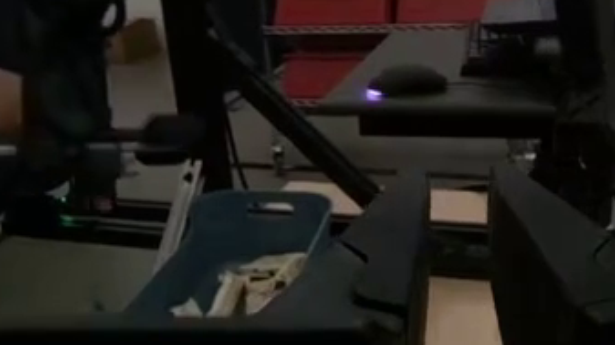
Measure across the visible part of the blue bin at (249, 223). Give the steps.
Physical span ≈ 16.0 cm
Opposite edges: (152, 280), (315, 193)
Span in the image = √((315 - 152)² + (280 - 193)²) = 185 px
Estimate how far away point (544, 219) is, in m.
0.080
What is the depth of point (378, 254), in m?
0.071
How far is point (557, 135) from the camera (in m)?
0.503
